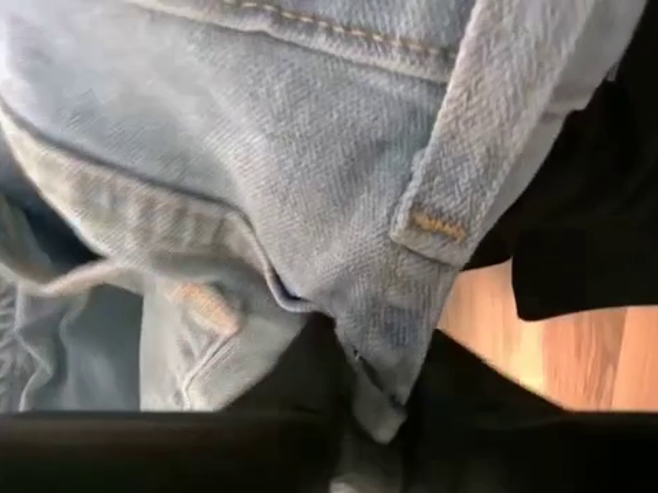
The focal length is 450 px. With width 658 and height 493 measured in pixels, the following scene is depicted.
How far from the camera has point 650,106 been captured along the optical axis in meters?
0.16

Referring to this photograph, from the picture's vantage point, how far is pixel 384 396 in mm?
82

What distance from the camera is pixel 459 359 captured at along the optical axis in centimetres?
7.4

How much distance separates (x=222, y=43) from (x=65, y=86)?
4.2 cm

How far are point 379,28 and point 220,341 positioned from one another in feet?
0.28

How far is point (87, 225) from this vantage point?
10.6cm

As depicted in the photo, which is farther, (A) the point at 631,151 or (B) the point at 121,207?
(A) the point at 631,151

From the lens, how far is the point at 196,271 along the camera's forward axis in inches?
4.36

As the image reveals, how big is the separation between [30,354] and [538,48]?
168mm

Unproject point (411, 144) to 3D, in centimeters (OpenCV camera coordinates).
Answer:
(1.5, -1.8, 8.0)

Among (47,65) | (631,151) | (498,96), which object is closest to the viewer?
(498,96)

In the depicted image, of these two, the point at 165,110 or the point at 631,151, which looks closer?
the point at 165,110

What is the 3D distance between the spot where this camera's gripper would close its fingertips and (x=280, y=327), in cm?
2.3

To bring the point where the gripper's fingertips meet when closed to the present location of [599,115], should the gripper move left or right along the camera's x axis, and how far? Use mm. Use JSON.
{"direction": "right", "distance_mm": 91}

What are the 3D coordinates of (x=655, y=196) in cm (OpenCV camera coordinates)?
(12.1, -1.9, 16.4)

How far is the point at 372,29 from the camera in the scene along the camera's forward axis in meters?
0.08

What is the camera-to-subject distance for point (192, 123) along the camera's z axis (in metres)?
0.09

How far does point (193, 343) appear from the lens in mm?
125

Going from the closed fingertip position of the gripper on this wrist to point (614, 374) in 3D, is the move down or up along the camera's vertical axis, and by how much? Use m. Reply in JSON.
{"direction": "down", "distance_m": 0.040}

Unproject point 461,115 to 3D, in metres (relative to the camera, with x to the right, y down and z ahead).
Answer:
(0.021, -0.021, 0.072)

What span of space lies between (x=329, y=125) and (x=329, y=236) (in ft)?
0.07

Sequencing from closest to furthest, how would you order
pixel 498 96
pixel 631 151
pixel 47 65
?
pixel 498 96, pixel 47 65, pixel 631 151

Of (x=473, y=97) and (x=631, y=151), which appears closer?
(x=473, y=97)

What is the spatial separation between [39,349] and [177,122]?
0.10 metres

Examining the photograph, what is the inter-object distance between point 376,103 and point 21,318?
0.13 meters

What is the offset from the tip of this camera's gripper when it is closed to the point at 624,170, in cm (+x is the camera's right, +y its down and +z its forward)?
(10.1, -4.9, 5.6)

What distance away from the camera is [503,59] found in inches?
2.71
